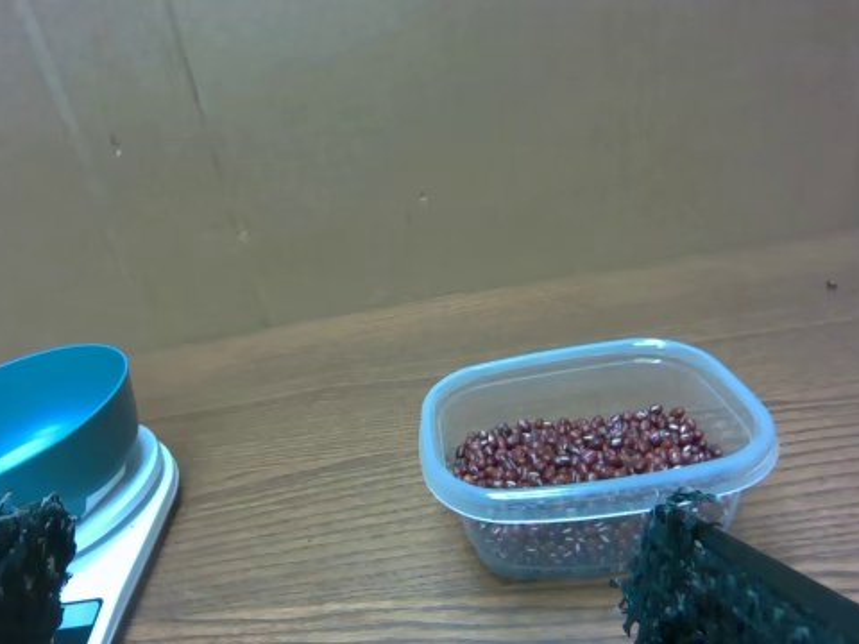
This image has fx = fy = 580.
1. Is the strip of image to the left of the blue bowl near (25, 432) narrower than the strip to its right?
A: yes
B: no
A
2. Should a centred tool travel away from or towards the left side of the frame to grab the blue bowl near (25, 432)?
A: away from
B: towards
B
